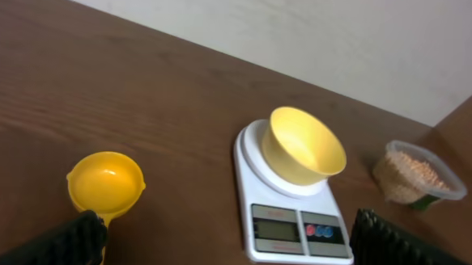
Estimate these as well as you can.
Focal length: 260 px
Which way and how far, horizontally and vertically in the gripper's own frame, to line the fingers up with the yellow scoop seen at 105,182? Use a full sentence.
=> The gripper should go 12.8 centimetres to the left and 9.0 centimetres down.
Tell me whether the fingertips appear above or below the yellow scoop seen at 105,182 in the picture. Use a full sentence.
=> In the picture, the fingertips are below the yellow scoop seen at 105,182.
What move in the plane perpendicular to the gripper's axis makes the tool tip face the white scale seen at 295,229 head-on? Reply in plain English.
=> 7.8 centimetres to the right and 17.2 centimetres down, then it's aligned.
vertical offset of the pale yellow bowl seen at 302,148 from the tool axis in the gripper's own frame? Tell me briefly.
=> Go 12.4 centimetres down.
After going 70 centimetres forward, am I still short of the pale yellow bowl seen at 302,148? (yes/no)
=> no
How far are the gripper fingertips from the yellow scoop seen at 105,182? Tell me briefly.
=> The gap is 21.5 centimetres.
